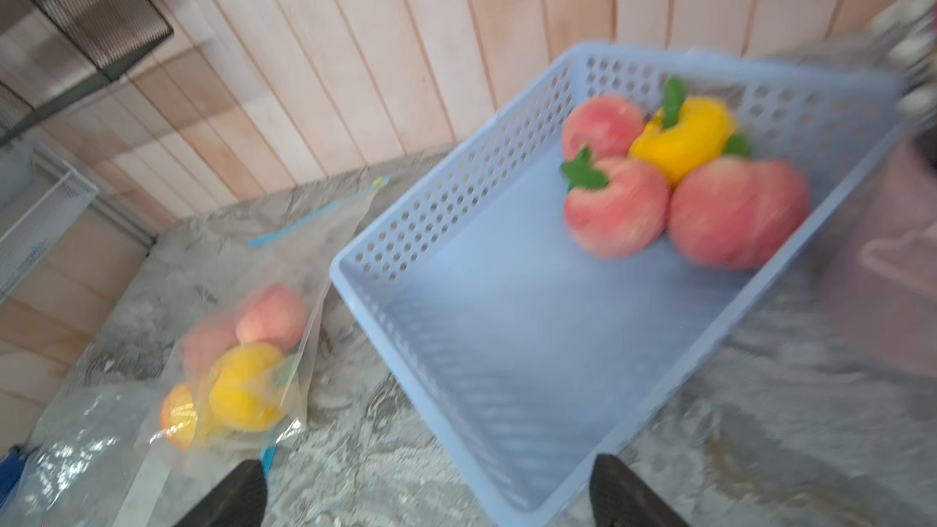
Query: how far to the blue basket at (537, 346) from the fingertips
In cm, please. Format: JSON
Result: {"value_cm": 23.1}
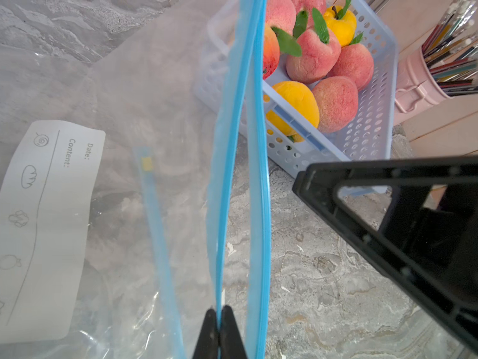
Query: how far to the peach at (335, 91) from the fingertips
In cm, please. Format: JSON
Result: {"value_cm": 30.4}
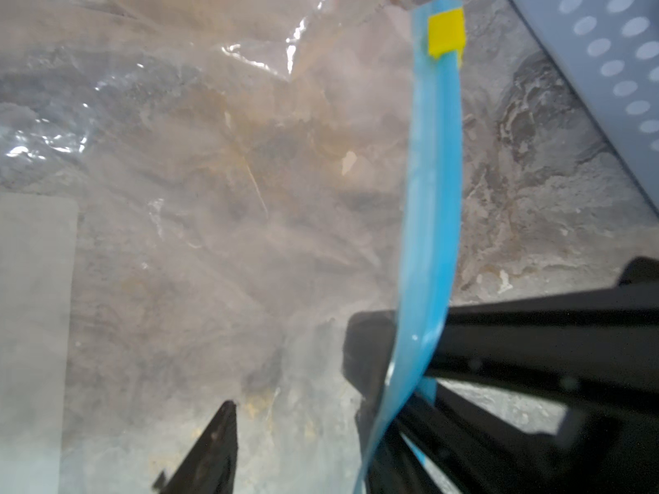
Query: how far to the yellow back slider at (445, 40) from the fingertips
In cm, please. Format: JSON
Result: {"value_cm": 11.2}
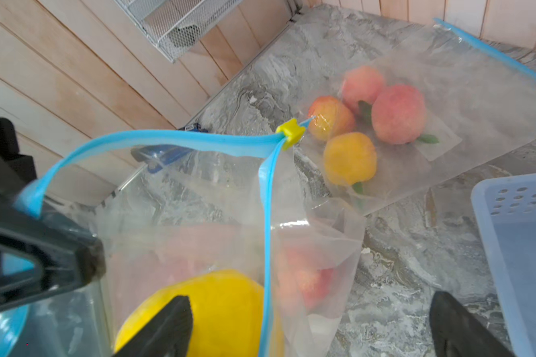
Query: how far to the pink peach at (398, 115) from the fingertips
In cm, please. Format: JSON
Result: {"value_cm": 31.5}
